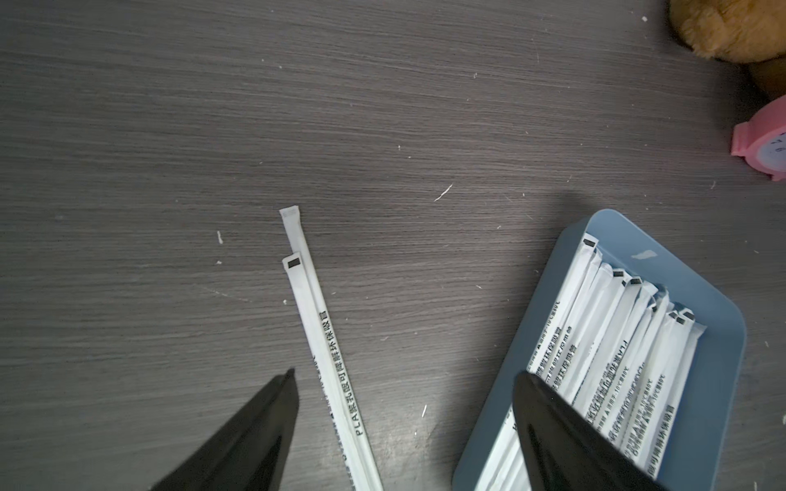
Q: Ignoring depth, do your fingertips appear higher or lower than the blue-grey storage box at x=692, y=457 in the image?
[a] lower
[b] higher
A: b
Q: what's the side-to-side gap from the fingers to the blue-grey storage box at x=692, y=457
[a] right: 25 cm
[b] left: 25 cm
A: a
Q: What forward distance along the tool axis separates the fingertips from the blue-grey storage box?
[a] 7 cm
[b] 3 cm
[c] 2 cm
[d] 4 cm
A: a
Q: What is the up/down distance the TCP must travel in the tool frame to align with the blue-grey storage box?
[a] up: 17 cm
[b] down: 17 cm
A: b
